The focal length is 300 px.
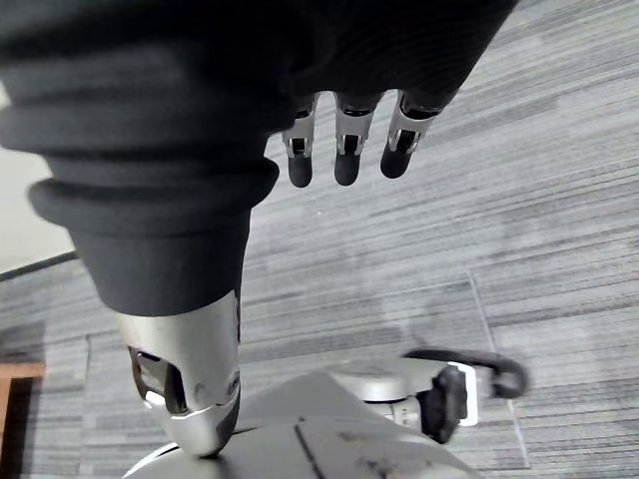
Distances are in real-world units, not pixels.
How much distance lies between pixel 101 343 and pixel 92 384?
0.362ft

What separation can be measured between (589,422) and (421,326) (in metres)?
0.283

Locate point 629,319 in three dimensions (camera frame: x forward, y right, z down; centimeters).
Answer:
(46.2, 50.1, 10.8)

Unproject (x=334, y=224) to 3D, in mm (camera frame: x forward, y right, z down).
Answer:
(711, 56, -64)

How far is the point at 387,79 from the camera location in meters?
0.079

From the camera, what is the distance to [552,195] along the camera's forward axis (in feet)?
1.743

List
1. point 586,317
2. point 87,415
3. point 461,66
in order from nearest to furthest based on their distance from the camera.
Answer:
point 461,66, point 586,317, point 87,415

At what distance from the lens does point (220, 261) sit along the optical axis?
6.2cm

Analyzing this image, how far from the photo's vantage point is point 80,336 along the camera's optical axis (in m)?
0.906

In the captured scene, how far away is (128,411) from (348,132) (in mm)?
924

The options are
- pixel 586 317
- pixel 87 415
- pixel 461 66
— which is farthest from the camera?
pixel 87 415

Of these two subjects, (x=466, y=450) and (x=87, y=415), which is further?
(x=87, y=415)

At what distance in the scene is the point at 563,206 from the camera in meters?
0.522

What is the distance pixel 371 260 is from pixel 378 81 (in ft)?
1.938

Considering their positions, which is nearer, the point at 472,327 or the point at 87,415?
the point at 472,327

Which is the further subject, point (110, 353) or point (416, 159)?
point (110, 353)

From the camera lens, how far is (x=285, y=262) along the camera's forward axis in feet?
2.394

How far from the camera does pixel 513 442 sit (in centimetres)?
48.8

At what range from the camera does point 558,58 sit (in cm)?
57.7

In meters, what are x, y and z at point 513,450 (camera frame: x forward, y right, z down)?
(0.486, 0.331, 0.327)

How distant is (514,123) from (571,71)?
14.3cm

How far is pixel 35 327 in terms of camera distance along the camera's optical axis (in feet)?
3.240

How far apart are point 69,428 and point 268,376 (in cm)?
63.7
